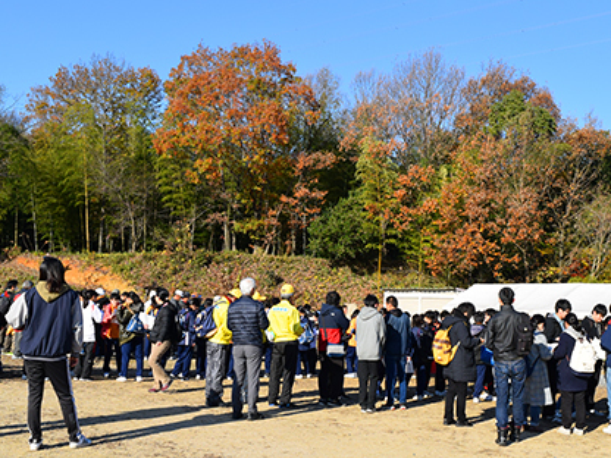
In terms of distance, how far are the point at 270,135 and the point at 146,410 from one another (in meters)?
20.0

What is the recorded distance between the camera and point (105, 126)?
31821 millimetres

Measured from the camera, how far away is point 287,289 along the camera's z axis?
8768 mm

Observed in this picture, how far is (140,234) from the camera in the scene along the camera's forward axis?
32.4m

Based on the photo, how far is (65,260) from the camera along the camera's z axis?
28.6 m

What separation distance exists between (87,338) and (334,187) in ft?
81.7

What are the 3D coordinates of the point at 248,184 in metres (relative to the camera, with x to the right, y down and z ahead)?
(-2.55, -2.04, 28.40)

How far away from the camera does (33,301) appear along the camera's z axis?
568cm

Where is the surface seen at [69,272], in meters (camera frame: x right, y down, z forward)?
(-10.45, 1.92, 28.13)

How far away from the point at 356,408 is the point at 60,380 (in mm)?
4674

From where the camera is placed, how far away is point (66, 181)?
99.6 ft

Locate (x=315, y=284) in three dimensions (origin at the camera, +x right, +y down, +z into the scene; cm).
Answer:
(44, 250, 2819)

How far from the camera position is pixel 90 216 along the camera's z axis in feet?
106

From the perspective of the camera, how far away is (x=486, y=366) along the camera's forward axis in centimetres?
1021

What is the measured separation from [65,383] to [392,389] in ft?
16.9

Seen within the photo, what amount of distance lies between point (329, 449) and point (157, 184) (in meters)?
25.4

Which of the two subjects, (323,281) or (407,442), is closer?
(407,442)

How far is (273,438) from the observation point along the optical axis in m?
6.83

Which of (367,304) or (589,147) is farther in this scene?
(589,147)

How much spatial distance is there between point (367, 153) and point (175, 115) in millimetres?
9293

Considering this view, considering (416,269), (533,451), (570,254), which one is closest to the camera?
(533,451)

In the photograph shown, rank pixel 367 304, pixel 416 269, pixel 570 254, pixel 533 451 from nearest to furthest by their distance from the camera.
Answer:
pixel 533 451, pixel 367 304, pixel 570 254, pixel 416 269

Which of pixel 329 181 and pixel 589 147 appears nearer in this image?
pixel 589 147
